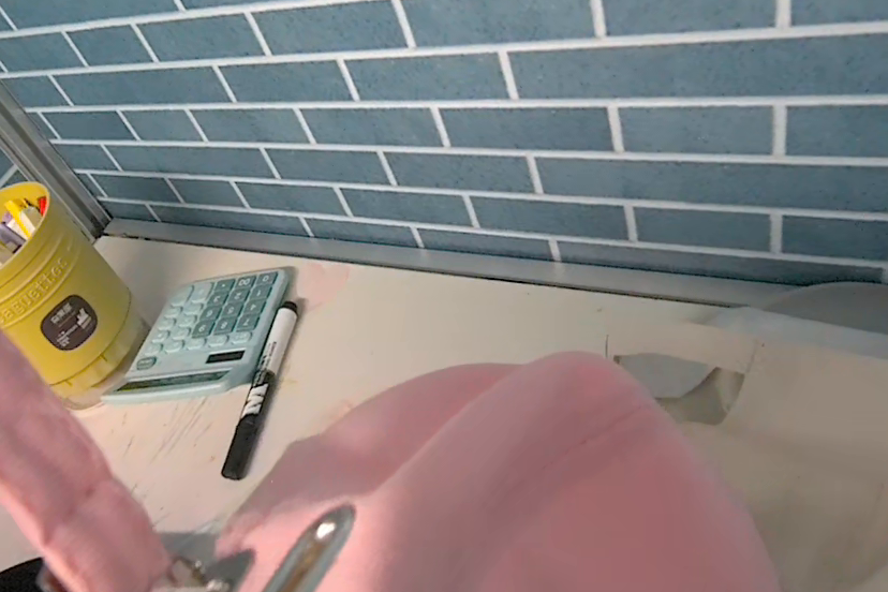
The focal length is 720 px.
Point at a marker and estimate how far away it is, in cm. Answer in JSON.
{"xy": [289, 308], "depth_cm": 61.2}
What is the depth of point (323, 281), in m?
0.640
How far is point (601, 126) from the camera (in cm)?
46.8
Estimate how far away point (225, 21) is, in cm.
54.1
